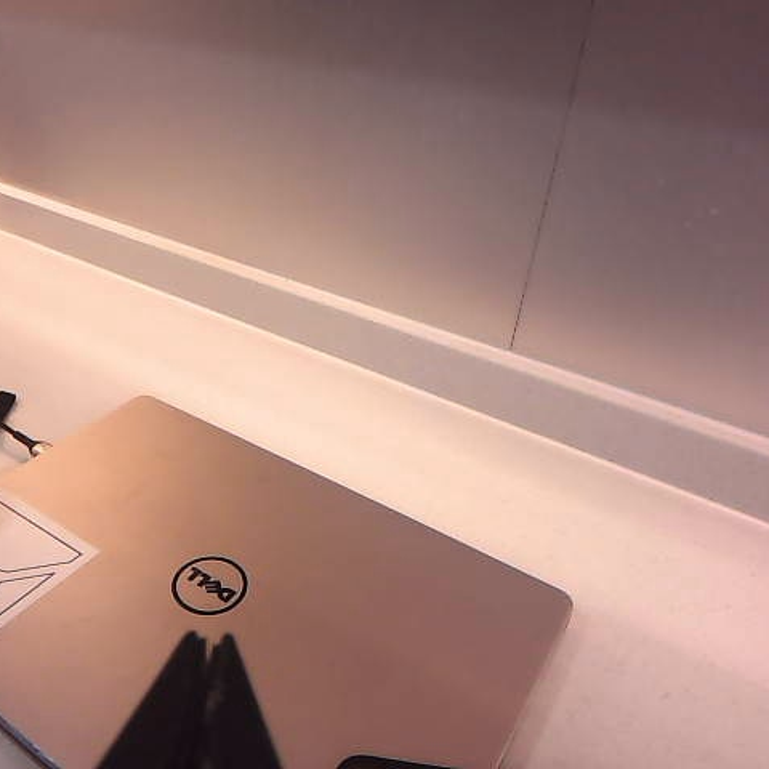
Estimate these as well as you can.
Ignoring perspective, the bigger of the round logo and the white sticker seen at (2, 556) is the white sticker.
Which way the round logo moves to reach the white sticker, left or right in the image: left.
